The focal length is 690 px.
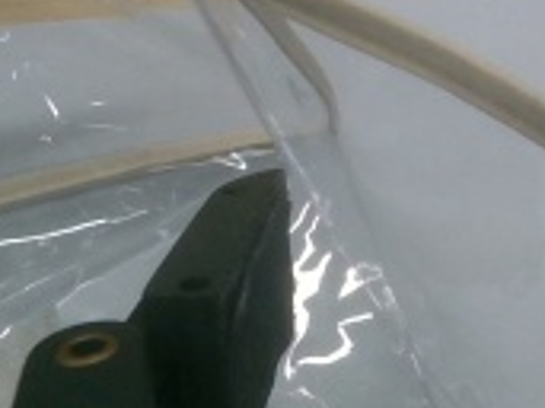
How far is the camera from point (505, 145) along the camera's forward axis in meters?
0.364

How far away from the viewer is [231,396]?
73 mm

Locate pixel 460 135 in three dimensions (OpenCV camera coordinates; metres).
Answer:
(0.102, -0.037, 0.362)

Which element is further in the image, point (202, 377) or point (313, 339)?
point (313, 339)

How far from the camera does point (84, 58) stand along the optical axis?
1.147 ft

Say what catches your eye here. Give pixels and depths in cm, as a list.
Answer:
- bag (27, 278): 30.5 cm

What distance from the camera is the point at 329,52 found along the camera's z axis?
1.216ft

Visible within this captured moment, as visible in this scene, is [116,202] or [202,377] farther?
[116,202]

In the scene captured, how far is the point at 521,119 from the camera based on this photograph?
0.141 m

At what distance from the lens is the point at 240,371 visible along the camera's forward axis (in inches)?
2.97

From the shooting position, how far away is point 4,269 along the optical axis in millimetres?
305

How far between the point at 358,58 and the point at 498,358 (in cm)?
17.3

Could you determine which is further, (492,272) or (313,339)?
(492,272)

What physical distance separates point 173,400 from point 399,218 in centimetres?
27.4

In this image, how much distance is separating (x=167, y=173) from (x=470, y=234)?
0.150 metres

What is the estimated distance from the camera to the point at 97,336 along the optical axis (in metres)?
0.072

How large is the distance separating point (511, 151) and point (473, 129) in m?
0.024

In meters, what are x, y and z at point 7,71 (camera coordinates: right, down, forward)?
(-0.121, -0.062, 0.341)
